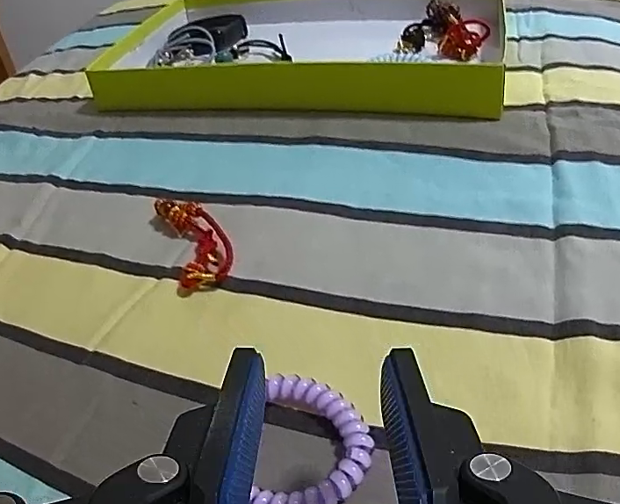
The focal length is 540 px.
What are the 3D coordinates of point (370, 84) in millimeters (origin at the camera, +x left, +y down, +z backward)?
(-33, -92, -286)

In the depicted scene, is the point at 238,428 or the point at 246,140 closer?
the point at 238,428

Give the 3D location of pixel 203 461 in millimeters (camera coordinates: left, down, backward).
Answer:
(18, 35, -84)

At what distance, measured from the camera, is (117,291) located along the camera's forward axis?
0.230 m

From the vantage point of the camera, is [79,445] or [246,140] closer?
[79,445]

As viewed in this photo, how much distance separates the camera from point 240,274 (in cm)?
22.7

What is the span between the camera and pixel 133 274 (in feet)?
0.781

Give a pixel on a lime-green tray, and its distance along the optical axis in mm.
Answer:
(296, 91), 304 mm

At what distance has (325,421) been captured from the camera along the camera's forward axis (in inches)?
6.81

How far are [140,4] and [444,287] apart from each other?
0.523 meters

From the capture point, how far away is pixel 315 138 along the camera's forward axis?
0.292 metres

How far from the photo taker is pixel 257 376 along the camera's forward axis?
113 mm

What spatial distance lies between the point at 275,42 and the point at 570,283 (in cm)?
30.0

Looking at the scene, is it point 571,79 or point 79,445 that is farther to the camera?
point 571,79

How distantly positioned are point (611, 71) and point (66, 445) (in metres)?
0.358

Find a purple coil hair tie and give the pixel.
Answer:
(353, 452)

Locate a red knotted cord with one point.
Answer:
[200, 241]

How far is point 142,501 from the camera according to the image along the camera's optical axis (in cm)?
7.2

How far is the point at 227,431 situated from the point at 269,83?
0.823ft

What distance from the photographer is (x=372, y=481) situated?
0.154 m
